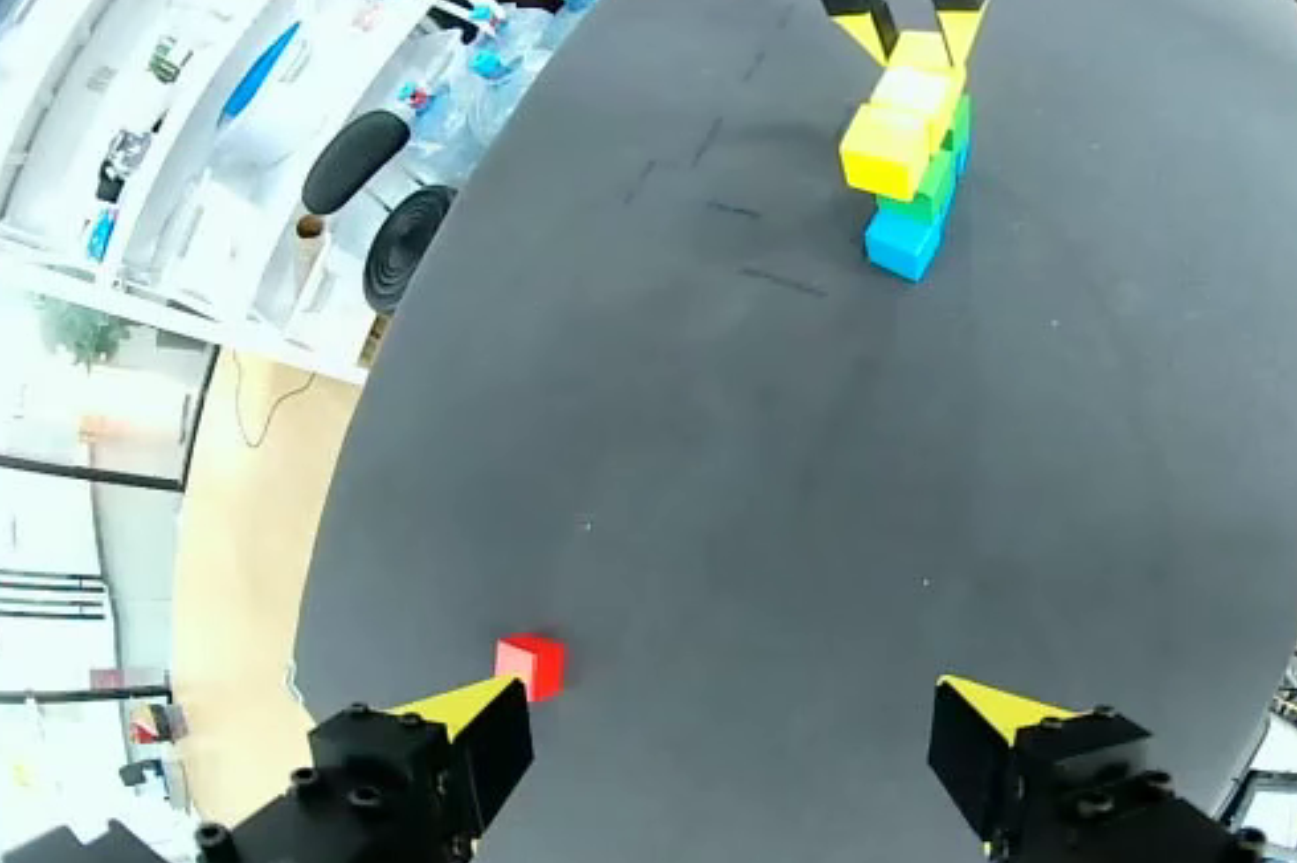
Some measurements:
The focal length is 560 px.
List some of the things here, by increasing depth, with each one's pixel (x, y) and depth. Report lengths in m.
1. green block: [935, 191], 0.233 m
2. blue block: [903, 247], 0.247 m
3. red cube: [536, 660], 0.288 m
4. clear plastic bottle: [504, 83], 0.920 m
5. clear plastic bottle: [512, 33], 0.946 m
6. clear plastic bottle: [443, 146], 1.020 m

